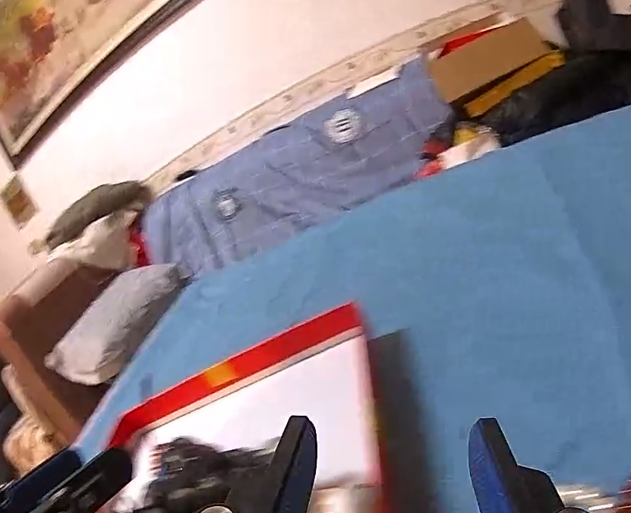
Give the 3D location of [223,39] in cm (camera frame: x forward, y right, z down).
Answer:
(180.8, -41.4, -91.8)

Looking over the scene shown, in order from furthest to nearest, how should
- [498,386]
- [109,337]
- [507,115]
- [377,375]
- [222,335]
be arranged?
1. [109,337]
2. [507,115]
3. [222,335]
4. [377,375]
5. [498,386]

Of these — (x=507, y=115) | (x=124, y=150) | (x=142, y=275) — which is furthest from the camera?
(x=124, y=150)

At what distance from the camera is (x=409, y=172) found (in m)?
1.508

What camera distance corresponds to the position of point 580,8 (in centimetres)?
110.3

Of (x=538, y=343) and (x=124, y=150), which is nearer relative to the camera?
(x=538, y=343)

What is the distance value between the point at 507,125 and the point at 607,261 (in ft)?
3.063

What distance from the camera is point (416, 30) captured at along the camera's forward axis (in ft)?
5.219

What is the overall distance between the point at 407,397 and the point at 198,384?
0.193m

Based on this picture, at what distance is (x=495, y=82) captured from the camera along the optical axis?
114.3cm

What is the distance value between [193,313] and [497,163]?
454 millimetres

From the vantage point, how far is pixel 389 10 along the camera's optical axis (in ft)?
5.224

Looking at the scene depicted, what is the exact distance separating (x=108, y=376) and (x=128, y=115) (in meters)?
1.236

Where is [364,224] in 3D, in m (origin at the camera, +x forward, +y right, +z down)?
(0.585, 0.061, -0.040)

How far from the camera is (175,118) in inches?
79.87

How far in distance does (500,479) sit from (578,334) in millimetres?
198

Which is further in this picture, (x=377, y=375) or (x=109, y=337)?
(x=109, y=337)

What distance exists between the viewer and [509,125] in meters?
1.091

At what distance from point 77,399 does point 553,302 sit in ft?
6.087

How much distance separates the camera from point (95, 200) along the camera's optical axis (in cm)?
200.1

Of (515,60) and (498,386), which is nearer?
(498,386)

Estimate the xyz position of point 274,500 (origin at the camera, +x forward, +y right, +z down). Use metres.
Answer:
(0.080, -0.009, 0.046)

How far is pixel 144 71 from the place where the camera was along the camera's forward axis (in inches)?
76.91
